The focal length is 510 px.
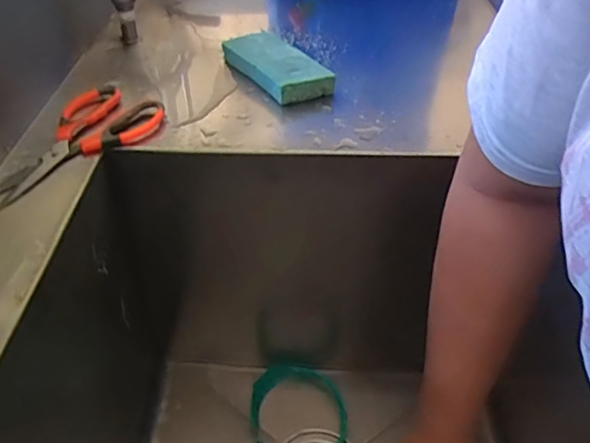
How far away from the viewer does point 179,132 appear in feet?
1.670

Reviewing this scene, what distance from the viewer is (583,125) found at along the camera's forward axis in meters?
0.266

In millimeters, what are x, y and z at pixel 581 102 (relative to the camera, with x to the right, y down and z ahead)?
(139, -58, 257)

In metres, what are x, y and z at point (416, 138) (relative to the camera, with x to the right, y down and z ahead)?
(0.121, -0.083, 0.517)

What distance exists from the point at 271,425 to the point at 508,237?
451 mm

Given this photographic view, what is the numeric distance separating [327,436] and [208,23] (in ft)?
2.571

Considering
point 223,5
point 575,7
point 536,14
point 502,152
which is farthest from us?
point 223,5

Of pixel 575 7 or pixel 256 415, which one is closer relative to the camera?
pixel 575 7

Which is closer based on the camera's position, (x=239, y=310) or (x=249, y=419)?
(x=249, y=419)

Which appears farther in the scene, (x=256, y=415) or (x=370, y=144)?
(x=256, y=415)

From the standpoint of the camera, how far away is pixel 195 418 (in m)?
0.681

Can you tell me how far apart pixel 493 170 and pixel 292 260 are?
1.402ft

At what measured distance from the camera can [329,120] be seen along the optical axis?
0.532 meters

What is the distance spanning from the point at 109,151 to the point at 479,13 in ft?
2.539

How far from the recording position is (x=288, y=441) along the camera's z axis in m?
0.674

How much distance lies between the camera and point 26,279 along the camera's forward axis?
1.184ft

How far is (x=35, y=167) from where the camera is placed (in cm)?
45.0

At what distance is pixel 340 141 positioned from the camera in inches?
19.77

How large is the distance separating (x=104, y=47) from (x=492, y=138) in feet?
1.693

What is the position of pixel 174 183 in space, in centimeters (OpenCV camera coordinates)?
(-13.8, -4.4, 57.2)

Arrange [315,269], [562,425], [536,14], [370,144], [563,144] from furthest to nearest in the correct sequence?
[315,269] → [562,425] → [370,144] → [563,144] → [536,14]

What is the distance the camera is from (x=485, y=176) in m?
0.366
